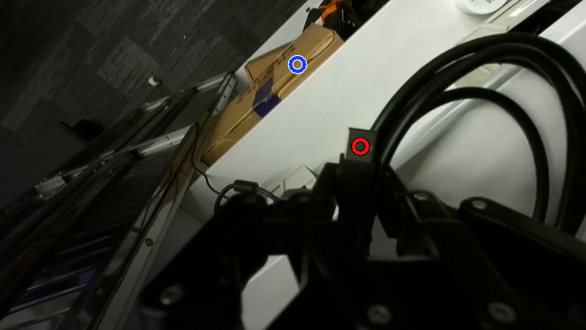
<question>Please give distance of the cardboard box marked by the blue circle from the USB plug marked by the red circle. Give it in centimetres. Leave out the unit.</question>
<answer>45.6</answer>
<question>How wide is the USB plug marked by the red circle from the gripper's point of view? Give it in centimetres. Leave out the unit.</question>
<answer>1.3</answer>
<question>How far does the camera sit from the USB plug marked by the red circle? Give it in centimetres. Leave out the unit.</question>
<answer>15.7</answer>
